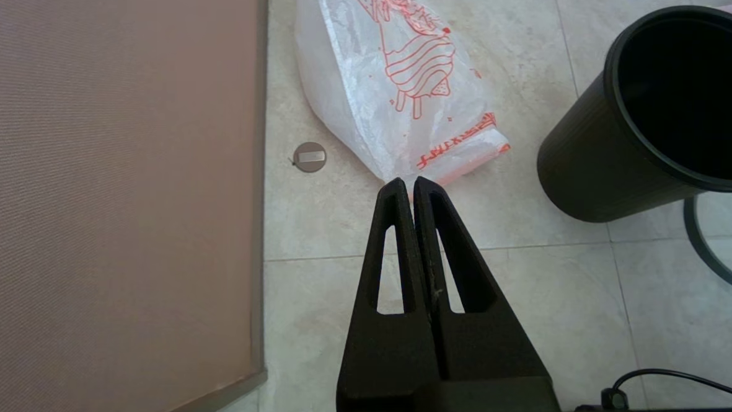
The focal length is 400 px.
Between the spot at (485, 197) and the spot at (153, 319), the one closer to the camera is the spot at (153, 319).
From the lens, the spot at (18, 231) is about 24 cm away.
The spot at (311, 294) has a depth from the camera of 65 cm.
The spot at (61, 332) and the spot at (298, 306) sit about 39 cm from each other.
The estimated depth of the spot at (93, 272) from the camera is 30 cm.
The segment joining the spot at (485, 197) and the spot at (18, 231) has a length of 64 cm.
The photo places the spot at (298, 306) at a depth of 64 cm.
